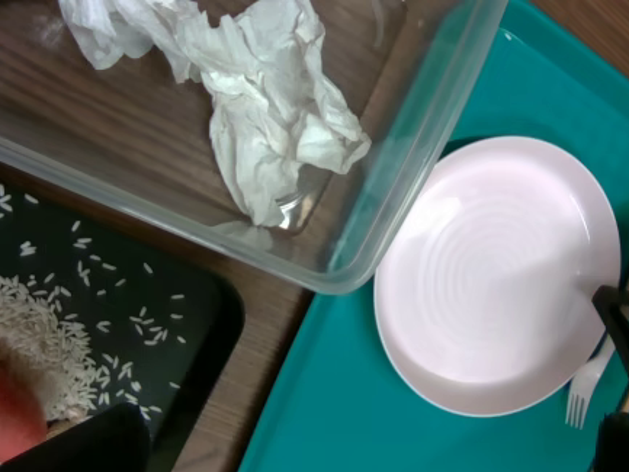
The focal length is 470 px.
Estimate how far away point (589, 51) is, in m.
0.311
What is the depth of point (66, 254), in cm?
24.3
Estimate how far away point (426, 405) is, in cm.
33.1
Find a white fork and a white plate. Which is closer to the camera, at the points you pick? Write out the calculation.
White fork: pixel (586, 378), depth ≈ 36.3 cm
White plate: pixel (503, 256), depth ≈ 32.7 cm
Depths: 32.7 < 36.3
Answer: white plate
